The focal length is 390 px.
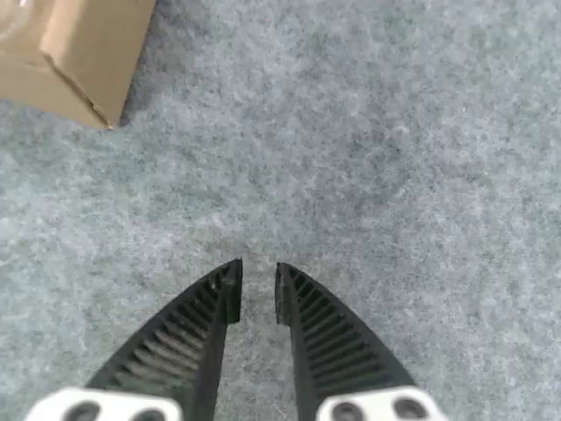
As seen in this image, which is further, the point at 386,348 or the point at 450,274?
the point at 450,274

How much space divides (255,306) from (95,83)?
0.085m

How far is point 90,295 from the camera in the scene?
5.14 inches

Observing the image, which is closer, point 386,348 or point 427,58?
point 386,348

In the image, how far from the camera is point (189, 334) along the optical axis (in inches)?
3.72

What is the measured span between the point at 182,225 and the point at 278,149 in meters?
0.043

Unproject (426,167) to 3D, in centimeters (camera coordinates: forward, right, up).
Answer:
(15.3, 5.3, 1.7)

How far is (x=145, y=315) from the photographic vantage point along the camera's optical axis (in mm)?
133

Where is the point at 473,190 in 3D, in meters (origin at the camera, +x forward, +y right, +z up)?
(0.155, 0.073, 0.008)

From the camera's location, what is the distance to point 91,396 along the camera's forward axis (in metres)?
0.070

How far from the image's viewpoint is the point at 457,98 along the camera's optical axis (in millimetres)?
157

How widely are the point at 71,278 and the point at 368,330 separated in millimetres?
97

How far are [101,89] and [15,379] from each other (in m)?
0.095

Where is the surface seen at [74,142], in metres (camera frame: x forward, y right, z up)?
(0.133, -0.071, 0.023)

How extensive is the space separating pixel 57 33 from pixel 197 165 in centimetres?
6.1

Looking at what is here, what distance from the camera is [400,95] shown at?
0.153m

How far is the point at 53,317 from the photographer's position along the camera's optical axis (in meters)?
0.128

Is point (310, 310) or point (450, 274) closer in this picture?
point (310, 310)

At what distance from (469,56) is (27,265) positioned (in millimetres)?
178

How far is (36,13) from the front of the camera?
0.272ft

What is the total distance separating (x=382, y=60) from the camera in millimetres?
152
